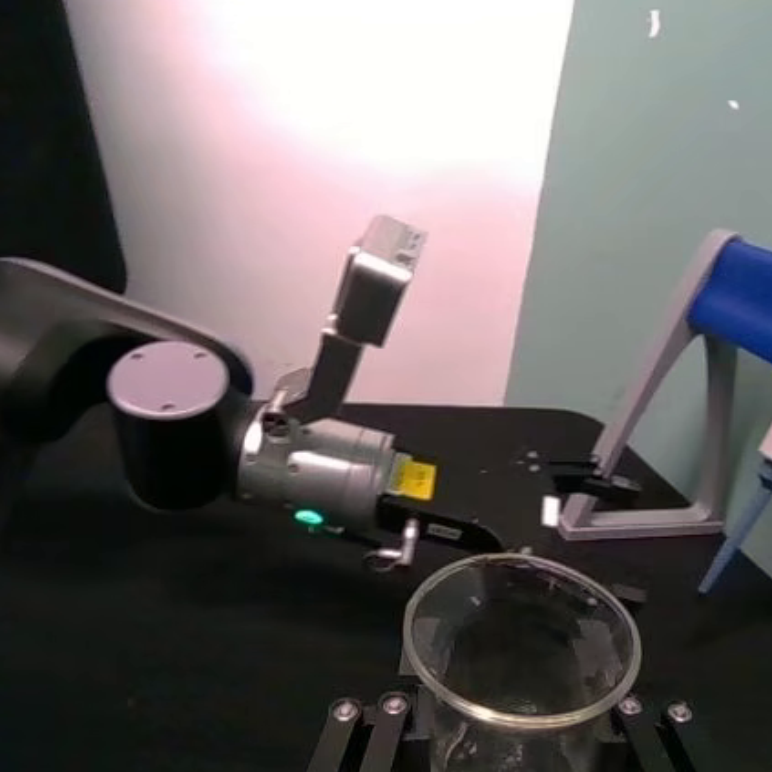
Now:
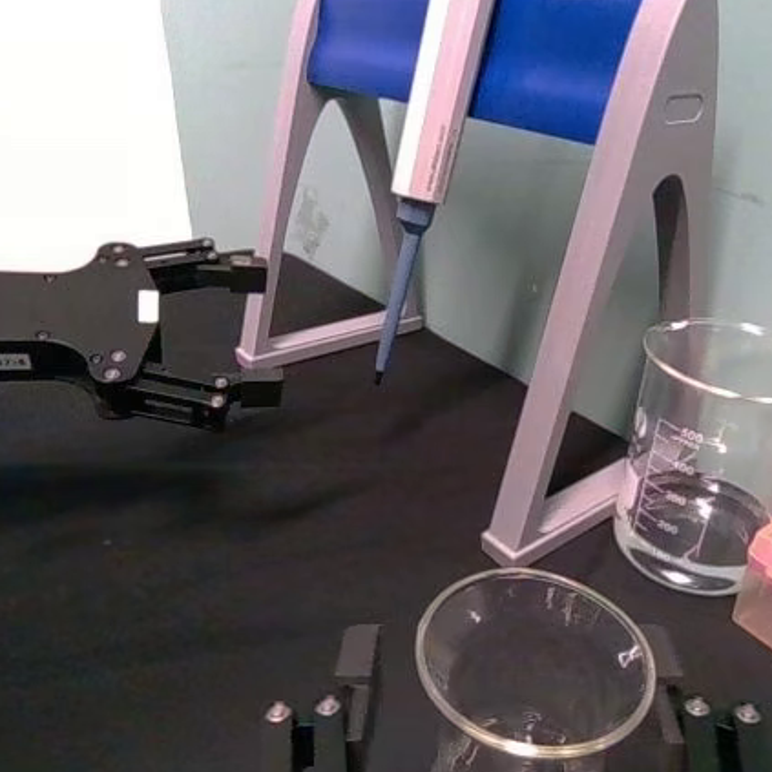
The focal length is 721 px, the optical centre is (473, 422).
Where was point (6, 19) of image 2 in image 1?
[428, 197]
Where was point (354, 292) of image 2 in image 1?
[662, 482]
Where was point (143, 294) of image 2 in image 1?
[547, 499]
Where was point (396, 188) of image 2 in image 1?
[765, 447]
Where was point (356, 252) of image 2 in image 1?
[669, 445]
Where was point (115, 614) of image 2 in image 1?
hidden
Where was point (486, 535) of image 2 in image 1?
out of view
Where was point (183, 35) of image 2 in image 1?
[555, 223]
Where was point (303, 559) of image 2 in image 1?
hidden
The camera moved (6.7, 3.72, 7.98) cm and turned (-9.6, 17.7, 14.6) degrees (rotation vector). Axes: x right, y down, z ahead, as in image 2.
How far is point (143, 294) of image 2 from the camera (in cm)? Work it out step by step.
Match in image 1: (547, 499)
Lens distortion: small
With the camera's turn undone = (547, 499) rotated by (9.6, -17.7, -14.6) degrees = (326, 386)
Parallax in x = 326 - 143 = 183 px
Pixels from centre = 326 - 473 = -147 px
Depth = (focal length * move right - pixels from centre * move ahead) / parallax = (721 * 6.7 - (-147) * 7.98) / 183 = (4830.7 - (-1173.06)) / 183 = 6003.76 / 183 = 32.8 cm
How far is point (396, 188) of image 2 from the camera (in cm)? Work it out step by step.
Match in image 1: (765, 447)
Lens distortion: small
With the camera's turn undone = (765, 447) rotated by (9.6, -17.7, -14.6) degrees = (514, 285)
Parallax in x = 514 - 396 = 118 px
Pixels from centre = 514 - 473 = 41 px
Depth = (focal length * move right - pixels from centre * move ahead) / parallax = (721 * 6.7 - 41 * 7.98) / 118 = (4830.7 - 327.18) / 118 = 4503.52 / 118 = 38.2 cm
